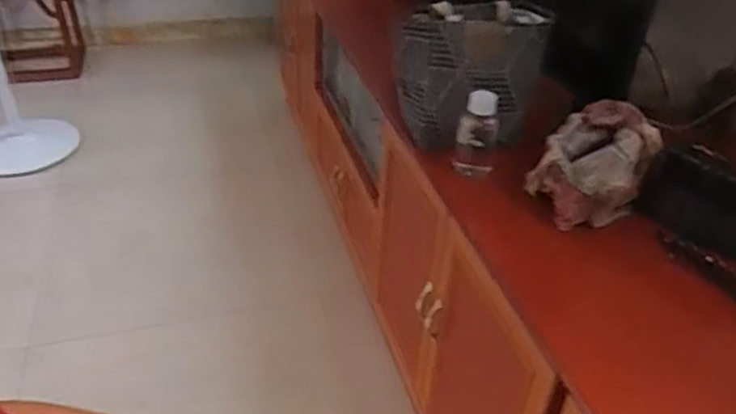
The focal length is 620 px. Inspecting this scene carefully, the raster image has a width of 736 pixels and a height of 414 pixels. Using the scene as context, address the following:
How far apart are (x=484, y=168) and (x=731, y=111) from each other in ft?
1.570

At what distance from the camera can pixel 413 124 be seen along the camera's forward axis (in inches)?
47.00

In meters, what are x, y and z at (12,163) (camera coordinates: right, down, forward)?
(-1.348, -0.164, 2.339)

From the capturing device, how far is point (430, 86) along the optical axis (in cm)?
114.0

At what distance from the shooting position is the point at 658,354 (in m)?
0.933

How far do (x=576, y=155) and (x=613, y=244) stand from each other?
16.0cm

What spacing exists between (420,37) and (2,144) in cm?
194.0

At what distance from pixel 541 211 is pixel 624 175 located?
15.5cm

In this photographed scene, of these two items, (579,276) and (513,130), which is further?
(513,130)

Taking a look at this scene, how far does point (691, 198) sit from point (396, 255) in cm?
75.3

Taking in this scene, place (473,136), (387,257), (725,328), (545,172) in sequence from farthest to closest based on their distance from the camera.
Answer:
(387,257), (473,136), (545,172), (725,328)

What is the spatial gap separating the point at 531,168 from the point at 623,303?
26.2 cm

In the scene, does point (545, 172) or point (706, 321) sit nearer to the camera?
point (706, 321)

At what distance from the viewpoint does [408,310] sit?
1574mm

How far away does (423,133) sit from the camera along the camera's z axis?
3.982 feet

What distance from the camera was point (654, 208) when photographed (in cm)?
98.4

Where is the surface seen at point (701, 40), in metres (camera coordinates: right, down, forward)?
(0.637, -0.319, 1.178)

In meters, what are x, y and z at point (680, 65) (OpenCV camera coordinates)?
(0.604, -0.273, 1.193)

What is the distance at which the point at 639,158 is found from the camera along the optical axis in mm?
967

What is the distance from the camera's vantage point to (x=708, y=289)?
2.968ft

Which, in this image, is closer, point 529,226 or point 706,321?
point 706,321

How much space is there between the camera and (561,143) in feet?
3.353

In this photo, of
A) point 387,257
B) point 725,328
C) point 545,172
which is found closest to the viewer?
point 725,328
